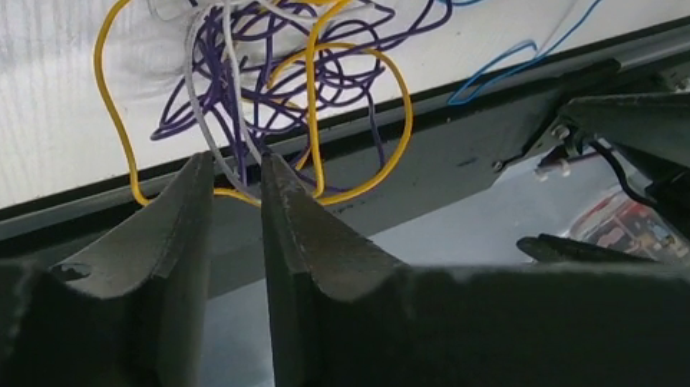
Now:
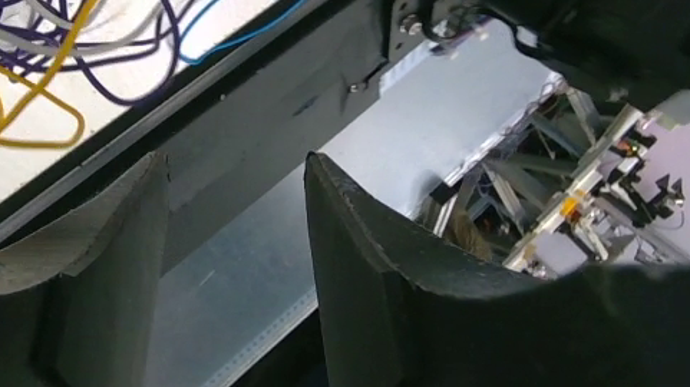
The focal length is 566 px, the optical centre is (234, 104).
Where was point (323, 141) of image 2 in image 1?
[443, 204]
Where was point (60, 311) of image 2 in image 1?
on the gripper
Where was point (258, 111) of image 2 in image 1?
[449, 147]
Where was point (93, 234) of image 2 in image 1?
on the gripper
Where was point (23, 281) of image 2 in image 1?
on the gripper
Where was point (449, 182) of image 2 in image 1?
hidden
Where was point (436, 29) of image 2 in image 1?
[560, 145]
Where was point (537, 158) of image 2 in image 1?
hidden
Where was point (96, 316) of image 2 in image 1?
on the gripper
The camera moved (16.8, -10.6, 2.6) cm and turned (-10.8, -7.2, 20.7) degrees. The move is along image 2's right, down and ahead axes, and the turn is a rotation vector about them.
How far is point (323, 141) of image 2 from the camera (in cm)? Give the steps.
Same point in image 1: (443, 204)
Lens distortion: small
With the camera's turn undone = (443, 204) rotated by (10.8, 7.2, -20.7) degrees = (530, 3)
Parallax in x = 530 - 323 = 207 px
Pixels from centre = 530 - 234 = 296 px
Depth = (focal length * move right - pixels from centre * move ahead) / parallax = (566 * 16.8 - 296 * 2.6) / 207 = (9508.8 - 769.6) / 207 = 8739.2 / 207 = 42.2 cm
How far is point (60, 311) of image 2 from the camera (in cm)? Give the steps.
Same point in image 1: it moves with the camera, so can't triangulate
Depth by eye ≈ 6.1 cm
